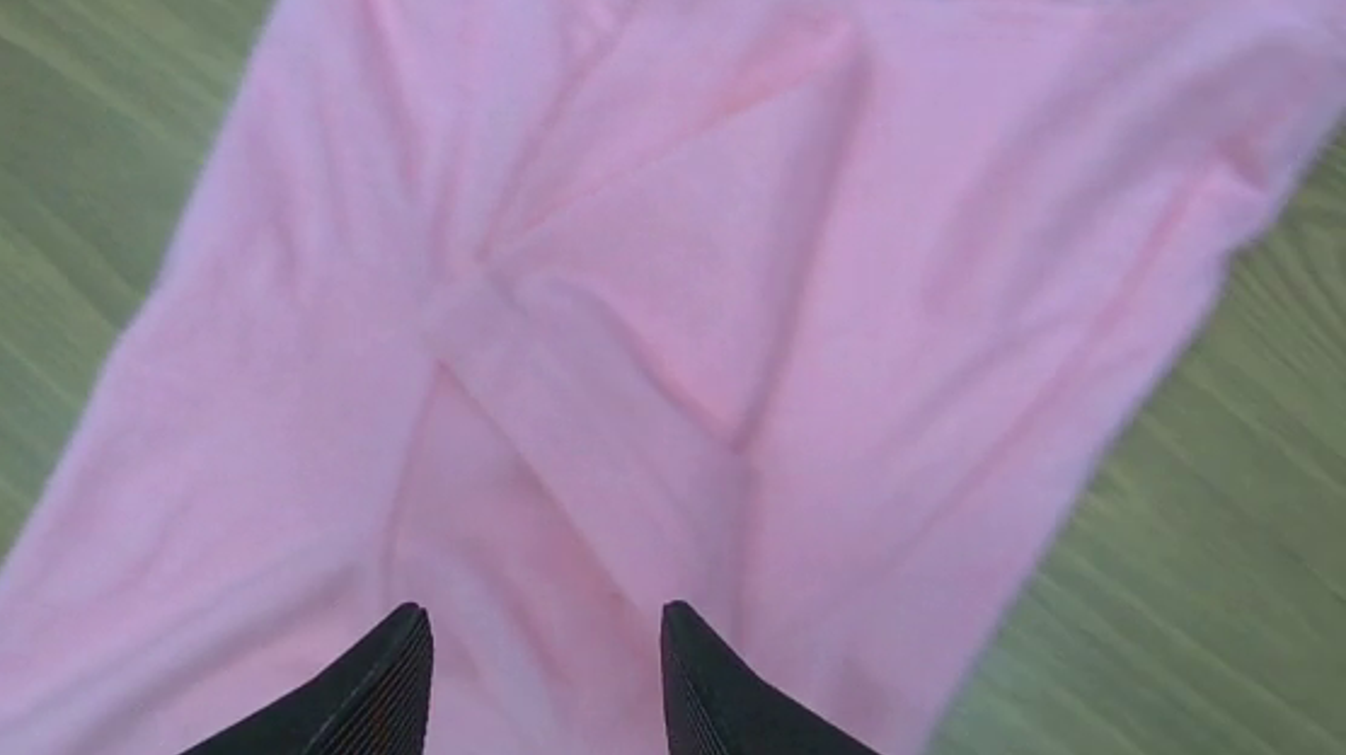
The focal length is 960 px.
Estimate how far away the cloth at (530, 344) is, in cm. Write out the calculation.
True size ~ 23.5 cm
Edges: (206, 169), (1007, 602)
Apparent size = sqrt((1007 - 206)**2 + (602 - 169)**2) = 911 px
Depth = focal length * true size / apparent size = 960 * 23.5 / 911 = 24.8 cm
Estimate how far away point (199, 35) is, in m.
0.25
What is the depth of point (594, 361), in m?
0.24
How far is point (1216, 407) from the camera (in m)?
0.23
